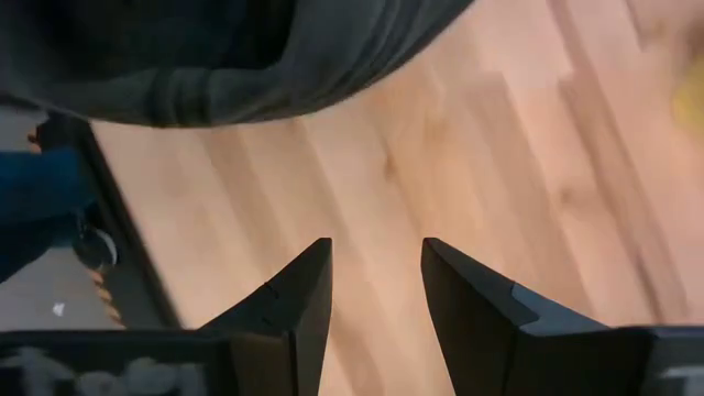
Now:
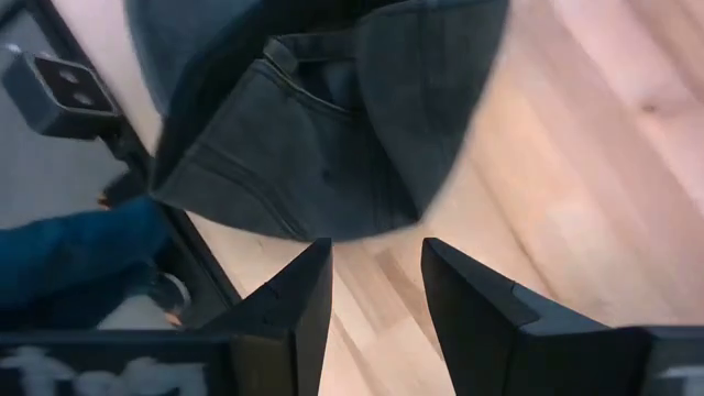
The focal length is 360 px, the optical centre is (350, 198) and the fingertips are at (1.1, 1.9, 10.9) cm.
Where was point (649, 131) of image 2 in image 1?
[561, 217]
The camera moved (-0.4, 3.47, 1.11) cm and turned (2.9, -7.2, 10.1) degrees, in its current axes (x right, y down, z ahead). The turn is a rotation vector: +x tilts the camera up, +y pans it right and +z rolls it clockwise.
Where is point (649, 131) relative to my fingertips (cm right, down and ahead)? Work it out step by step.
Same point in image 1: (561, 217)
Lens distortion: small
With the camera's turn undone = (561, 217) rotated by (-2.9, 7.2, -10.1) degrees = (629, 193)
Parallax in y = 193 - 131 = 62 px
Pixels from centre = 193 - 198 = -5 px
Depth = (focal length * move down - pixels from centre * move ahead) / parallax = (360 * 3.47 - (-5) * 1.11) / 62 = (1249.2 - (-5.55)) / 62 = 1254.75 / 62 = 20.2 cm
Right of the camera: about 17.1 cm
Down from the camera: about -3.8 cm
From the fingertips = (right, down, depth) - fingertips = (17.1, -3.8, 20.2) - (1.1, 1.9, 10.9) = (16.0, -5.7, 9.3) cm
Is that point where the fingertips would close? no
